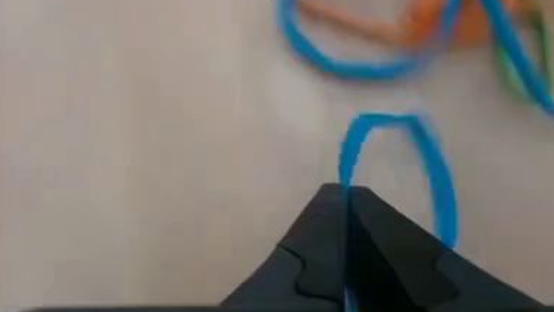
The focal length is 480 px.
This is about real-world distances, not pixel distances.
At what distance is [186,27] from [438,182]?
0.098 meters

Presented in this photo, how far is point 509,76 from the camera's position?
14.8 centimetres

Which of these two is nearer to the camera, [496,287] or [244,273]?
[496,287]

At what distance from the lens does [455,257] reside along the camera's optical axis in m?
0.072

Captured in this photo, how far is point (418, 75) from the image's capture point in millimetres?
152

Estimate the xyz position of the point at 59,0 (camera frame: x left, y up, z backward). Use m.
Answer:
(0.077, 0.055, -0.168)

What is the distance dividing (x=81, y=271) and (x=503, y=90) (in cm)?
14.4

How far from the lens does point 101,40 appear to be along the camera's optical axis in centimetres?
16.4

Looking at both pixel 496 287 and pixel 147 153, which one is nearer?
pixel 496 287

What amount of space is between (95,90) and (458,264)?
0.131 meters

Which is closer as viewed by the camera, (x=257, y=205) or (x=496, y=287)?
(x=496, y=287)

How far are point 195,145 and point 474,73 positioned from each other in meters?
0.093

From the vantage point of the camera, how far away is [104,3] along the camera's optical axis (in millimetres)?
166

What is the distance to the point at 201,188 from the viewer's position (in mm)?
152

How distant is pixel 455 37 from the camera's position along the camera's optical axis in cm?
15.0

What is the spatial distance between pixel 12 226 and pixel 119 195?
0.114 ft

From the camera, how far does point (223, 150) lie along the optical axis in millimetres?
153

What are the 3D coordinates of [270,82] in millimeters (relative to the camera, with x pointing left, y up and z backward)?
(2, 24, -156)

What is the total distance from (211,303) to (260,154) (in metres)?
0.047

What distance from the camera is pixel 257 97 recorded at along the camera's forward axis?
0.510 feet

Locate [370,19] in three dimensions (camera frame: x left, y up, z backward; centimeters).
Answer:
(-3.1, 4.6, -15.6)
